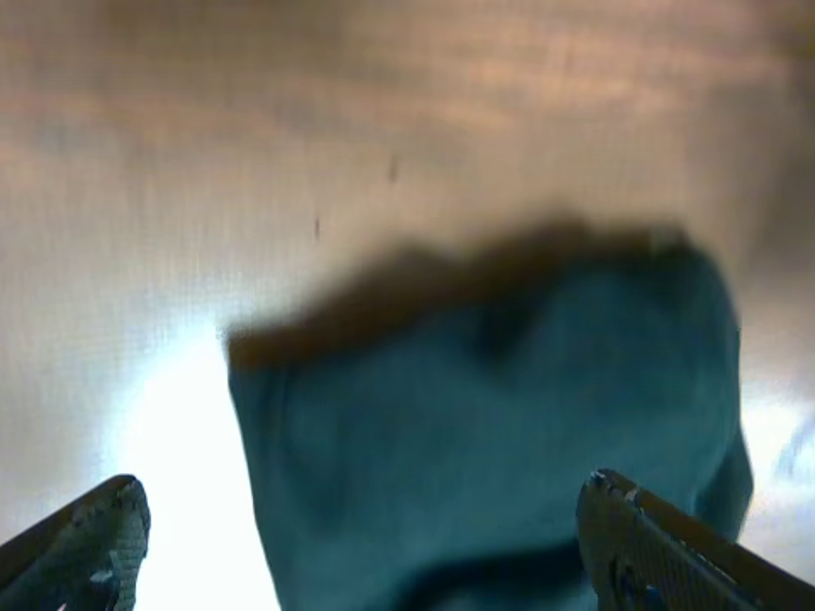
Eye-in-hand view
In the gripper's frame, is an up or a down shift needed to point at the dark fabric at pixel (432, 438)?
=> down
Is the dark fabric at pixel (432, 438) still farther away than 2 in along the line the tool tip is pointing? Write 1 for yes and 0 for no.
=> 1
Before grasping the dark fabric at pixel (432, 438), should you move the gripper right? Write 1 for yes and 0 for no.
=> 1
